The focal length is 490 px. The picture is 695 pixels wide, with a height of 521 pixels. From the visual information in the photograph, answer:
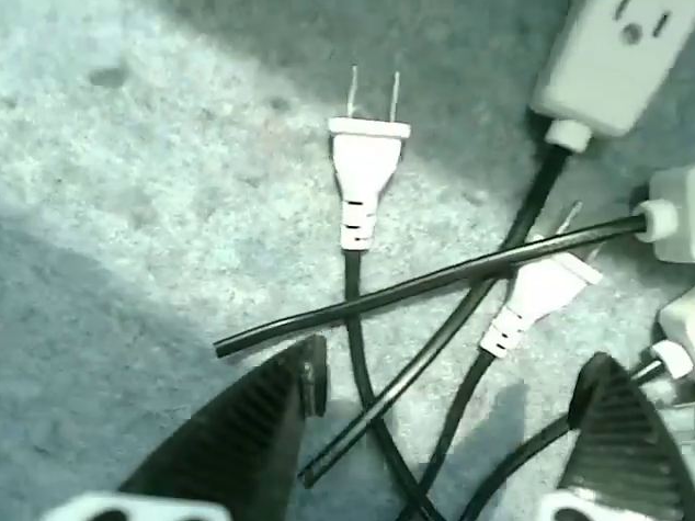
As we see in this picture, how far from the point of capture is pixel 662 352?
0.15m

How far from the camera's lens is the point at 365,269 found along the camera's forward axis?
15.8 cm

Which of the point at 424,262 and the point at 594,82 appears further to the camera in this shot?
the point at 424,262

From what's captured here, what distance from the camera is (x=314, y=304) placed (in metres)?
0.16

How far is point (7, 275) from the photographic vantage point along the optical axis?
0.16 metres

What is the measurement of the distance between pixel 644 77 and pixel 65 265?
17.7cm

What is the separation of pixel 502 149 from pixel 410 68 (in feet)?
0.12

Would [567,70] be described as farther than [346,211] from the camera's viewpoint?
No

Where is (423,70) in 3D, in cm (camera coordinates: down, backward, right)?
(-5.8, -15.1, 2.3)

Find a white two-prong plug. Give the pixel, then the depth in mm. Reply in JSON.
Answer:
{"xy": [365, 162], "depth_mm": 153}

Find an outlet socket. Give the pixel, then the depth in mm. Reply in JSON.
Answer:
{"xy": [612, 54], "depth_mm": 128}

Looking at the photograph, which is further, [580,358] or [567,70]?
[580,358]

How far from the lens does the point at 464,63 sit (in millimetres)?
151

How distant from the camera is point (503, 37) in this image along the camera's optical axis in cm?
15.0

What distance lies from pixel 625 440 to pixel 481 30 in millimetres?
120

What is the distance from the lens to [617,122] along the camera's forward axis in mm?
135

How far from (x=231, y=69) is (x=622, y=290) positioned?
141 mm

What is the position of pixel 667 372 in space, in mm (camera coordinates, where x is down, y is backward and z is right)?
(36, -159, 104)

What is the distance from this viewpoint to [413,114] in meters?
0.15
